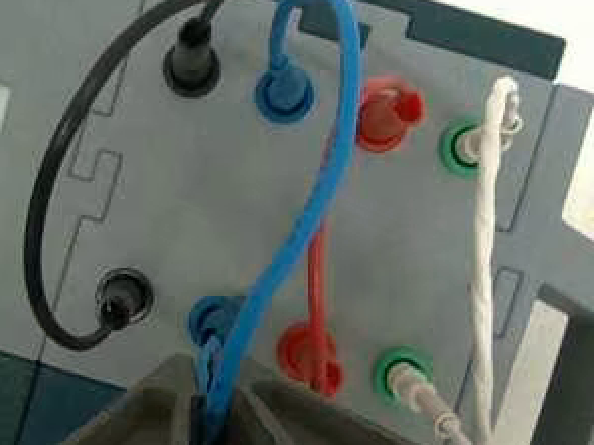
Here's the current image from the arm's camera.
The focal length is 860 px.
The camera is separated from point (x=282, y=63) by 20 cm.
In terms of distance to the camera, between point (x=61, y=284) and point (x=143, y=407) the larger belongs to point (x=61, y=284).
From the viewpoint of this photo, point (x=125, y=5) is 20 cm away.
